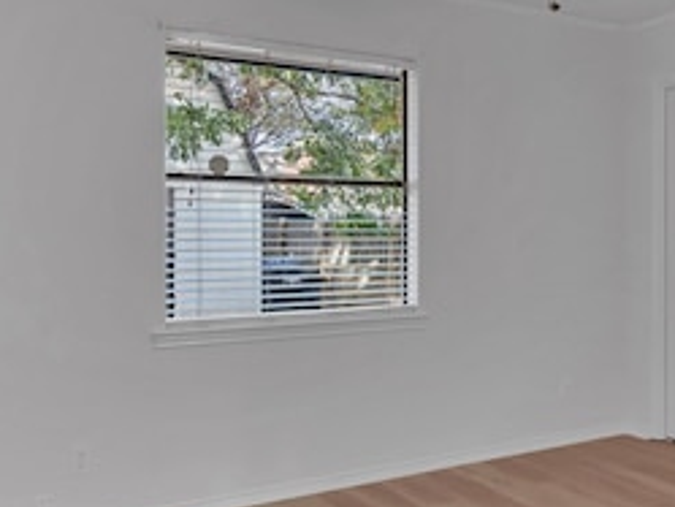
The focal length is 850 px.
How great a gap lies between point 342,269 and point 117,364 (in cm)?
114

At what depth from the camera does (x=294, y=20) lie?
4.29 metres

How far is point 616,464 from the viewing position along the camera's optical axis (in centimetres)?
448

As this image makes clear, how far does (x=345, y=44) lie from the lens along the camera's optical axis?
4389 millimetres

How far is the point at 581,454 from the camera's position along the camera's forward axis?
187 inches

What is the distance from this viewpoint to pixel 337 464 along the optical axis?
4404 millimetres

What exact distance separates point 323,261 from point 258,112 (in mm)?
794

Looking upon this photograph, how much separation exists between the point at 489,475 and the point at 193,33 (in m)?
2.61

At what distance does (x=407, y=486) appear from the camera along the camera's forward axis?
434cm

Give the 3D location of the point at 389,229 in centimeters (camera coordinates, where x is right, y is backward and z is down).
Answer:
(29, -458, -13)

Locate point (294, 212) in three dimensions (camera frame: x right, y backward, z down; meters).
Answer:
(-0.19, -4.35, -0.20)

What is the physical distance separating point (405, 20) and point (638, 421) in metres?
2.79

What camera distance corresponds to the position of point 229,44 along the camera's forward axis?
421cm

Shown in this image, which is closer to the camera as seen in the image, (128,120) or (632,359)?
(128,120)

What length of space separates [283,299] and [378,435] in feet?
2.85

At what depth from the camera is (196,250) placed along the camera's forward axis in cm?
418

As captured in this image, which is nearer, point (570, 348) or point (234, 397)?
point (234, 397)

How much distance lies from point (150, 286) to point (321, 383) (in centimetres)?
94

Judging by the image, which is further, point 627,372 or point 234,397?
point 627,372

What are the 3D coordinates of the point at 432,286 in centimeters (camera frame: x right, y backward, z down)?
(52, -460, 17)

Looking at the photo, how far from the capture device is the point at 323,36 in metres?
4.35
